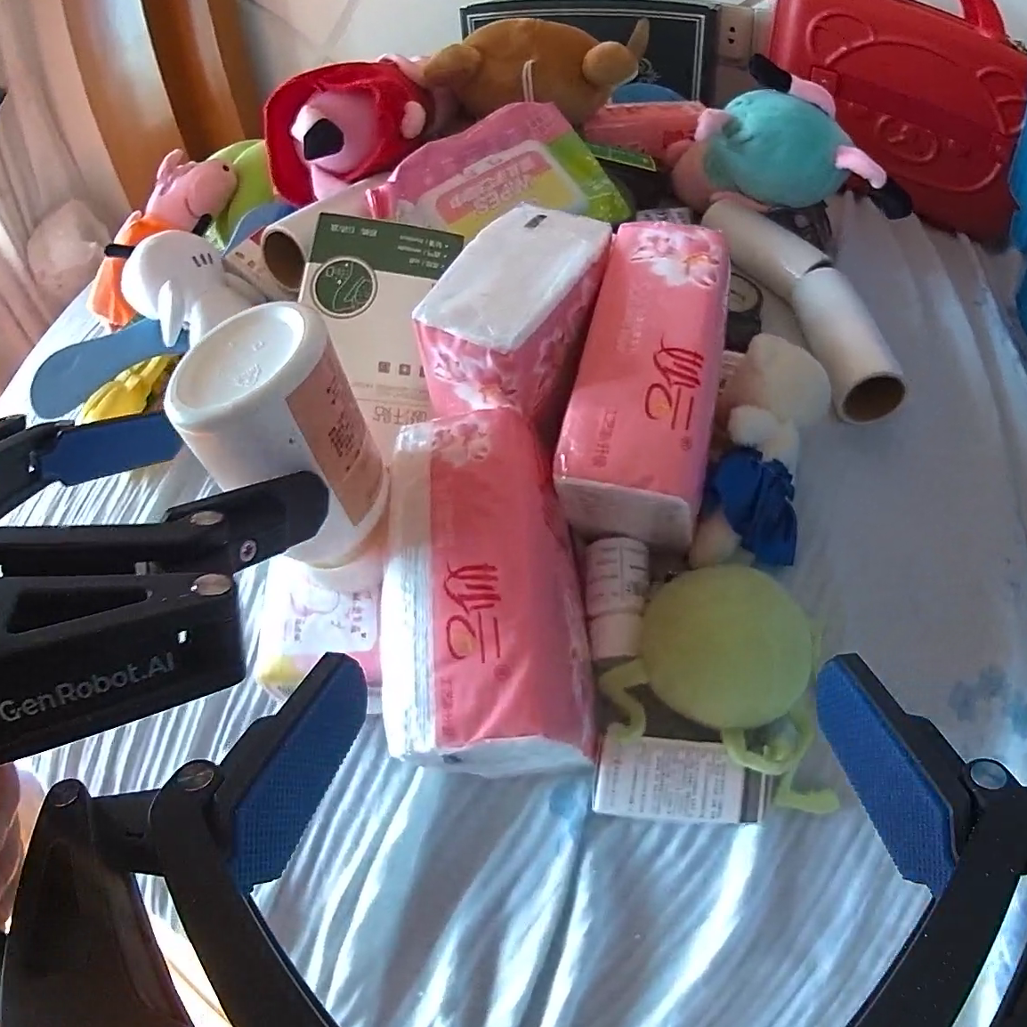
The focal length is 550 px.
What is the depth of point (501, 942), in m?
0.156
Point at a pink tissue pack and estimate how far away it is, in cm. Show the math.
Position in the image: (629, 465)
Endpoints: (578, 371), (716, 393)
Size in the image = √((716 - 578)² + (393 - 371)²) = 140 px
True size ≈ 4.7 cm
Distance = focal length × true size / size in the image = 550 × 4.7 / 140 = 18.5 cm
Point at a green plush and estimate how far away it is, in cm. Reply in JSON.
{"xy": [728, 654], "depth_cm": 18.4}
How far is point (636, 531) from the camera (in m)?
0.211
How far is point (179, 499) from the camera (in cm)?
27.1
